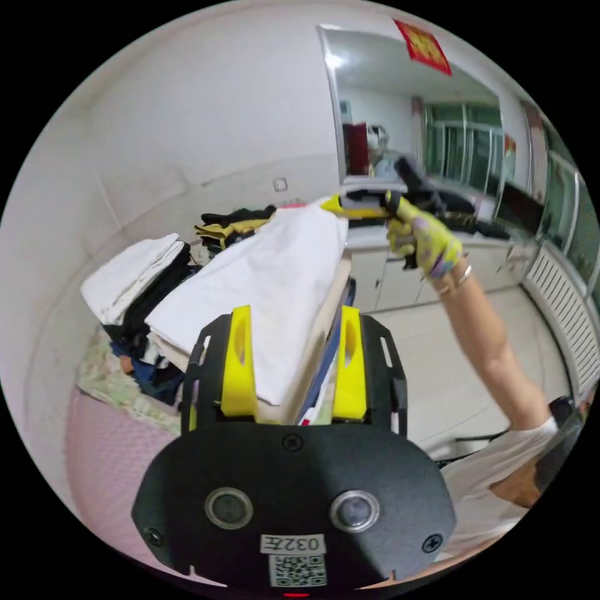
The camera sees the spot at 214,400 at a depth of 6.2 centimeters.
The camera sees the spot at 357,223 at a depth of 92.6 centimeters.
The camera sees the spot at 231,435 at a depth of 4.6 centimeters.
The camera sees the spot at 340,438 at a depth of 4.7 centimeters.
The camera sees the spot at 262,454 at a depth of 4.2 centimeters.
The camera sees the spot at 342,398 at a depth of 6.6 centimeters.
